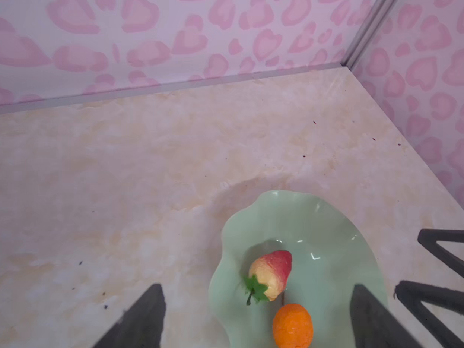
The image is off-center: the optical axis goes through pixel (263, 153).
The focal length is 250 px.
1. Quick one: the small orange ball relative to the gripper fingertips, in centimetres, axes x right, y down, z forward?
(4.4, 13.7, 19.4)
